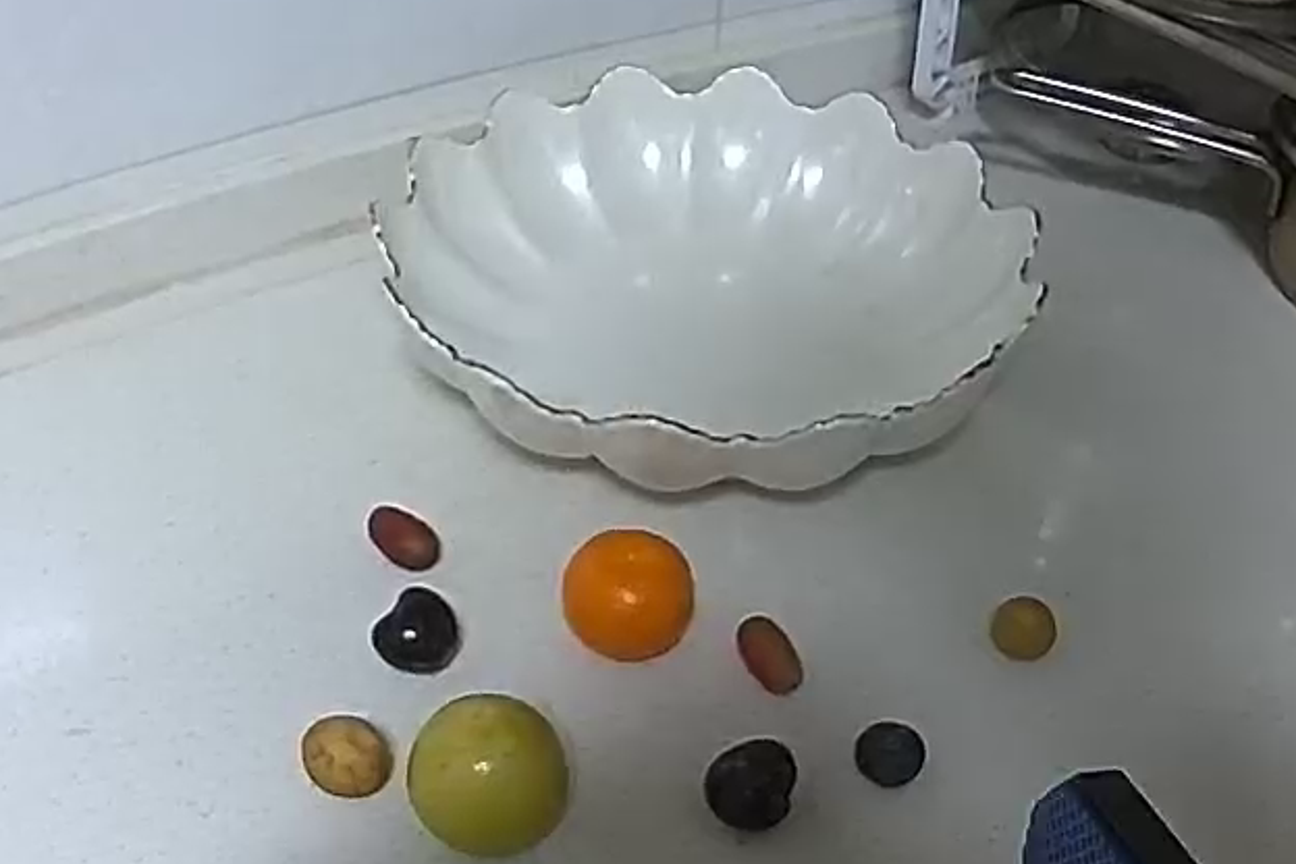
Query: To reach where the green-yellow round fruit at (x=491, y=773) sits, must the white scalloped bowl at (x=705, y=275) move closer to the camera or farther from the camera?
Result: Closer.
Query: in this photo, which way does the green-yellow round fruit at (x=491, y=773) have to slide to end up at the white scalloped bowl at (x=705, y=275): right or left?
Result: Right.
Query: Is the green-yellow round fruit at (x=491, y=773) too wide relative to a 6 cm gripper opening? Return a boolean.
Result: False
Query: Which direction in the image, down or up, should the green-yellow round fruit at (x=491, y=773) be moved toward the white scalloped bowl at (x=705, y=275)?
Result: Up.
